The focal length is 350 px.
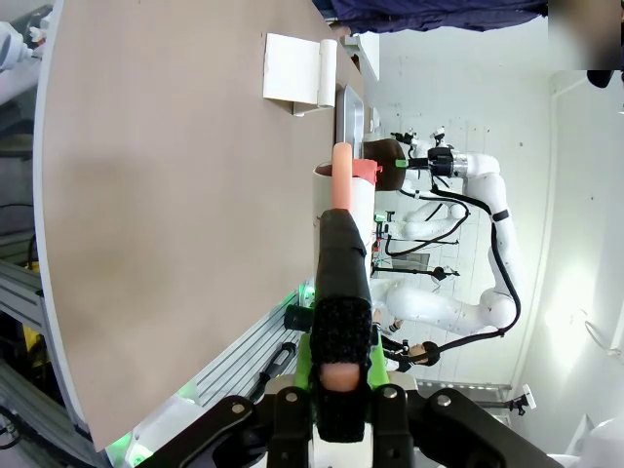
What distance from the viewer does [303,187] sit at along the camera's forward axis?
691 mm

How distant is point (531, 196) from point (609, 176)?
137.0 cm

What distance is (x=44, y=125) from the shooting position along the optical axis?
0.175 meters

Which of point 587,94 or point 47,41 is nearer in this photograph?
point 47,41

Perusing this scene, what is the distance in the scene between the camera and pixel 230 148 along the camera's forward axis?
41.3 cm

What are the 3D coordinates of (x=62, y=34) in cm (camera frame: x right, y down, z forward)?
(-17.0, -14.0, 16.9)

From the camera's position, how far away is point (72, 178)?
20.6 centimetres

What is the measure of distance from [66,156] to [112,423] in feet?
0.730

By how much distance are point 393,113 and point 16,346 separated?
387.8 centimetres

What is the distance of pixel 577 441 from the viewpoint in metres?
1.819

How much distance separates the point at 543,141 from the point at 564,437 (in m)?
2.948

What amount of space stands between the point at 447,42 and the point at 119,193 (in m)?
3.686

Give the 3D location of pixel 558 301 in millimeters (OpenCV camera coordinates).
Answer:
(2375, 603, 2818)

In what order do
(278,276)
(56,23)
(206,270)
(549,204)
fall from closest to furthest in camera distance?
(56,23) < (206,270) < (278,276) < (549,204)

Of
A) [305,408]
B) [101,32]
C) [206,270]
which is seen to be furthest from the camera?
[206,270]

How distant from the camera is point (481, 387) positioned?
378.5 centimetres

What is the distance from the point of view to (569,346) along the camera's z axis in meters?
2.393

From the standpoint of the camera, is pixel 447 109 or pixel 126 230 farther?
pixel 447 109

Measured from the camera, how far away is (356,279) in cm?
11.9

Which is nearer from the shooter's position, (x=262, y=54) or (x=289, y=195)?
(x=262, y=54)

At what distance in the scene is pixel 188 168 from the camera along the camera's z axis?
339mm

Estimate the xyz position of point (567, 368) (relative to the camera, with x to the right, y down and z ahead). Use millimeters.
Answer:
(2190, 1103, 2337)

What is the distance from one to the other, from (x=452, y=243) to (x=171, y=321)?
3.553 meters
